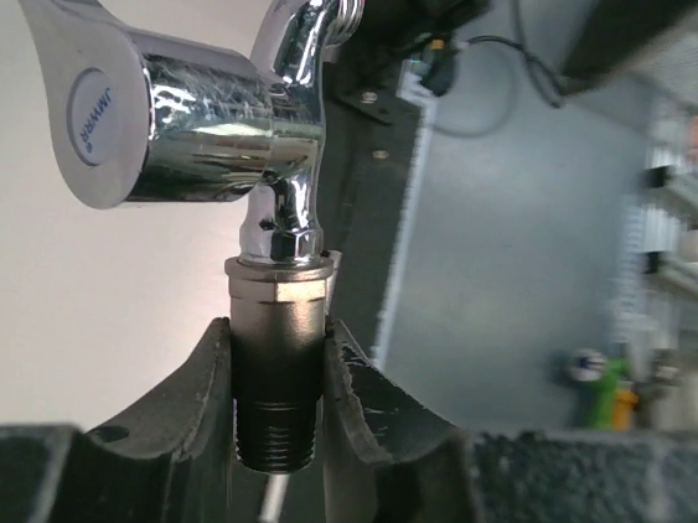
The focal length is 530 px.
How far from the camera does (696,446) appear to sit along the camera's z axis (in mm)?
36

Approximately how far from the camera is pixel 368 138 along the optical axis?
1.660ft

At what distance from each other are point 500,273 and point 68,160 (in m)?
0.534

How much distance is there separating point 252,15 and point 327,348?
1.370 ft

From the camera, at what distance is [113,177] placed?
8.9 cm

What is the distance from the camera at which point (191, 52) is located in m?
0.093

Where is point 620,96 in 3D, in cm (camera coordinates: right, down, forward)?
(35.5, -21.8, 74.6)

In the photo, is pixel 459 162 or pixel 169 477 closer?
pixel 169 477

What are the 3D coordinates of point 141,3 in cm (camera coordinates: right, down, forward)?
(-16.3, -20.3, 40.2)

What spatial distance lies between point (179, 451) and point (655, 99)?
890mm

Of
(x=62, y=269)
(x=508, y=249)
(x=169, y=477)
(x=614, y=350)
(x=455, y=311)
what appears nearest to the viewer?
(x=169, y=477)

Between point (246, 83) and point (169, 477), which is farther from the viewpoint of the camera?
point (246, 83)

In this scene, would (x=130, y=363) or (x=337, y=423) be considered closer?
(x=337, y=423)

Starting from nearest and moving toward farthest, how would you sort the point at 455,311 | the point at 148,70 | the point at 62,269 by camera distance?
the point at 148,70, the point at 62,269, the point at 455,311

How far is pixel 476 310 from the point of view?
56.1 centimetres

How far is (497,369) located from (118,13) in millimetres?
481

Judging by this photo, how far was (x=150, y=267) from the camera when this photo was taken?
0.385m

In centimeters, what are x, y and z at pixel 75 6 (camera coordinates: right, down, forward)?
(-4.8, -4.5, 8.8)

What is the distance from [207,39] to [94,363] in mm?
274

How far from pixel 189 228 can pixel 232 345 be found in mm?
305

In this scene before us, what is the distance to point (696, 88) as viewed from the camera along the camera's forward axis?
0.785 m

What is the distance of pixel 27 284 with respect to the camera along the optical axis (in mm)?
338

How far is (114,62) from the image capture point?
0.084 metres
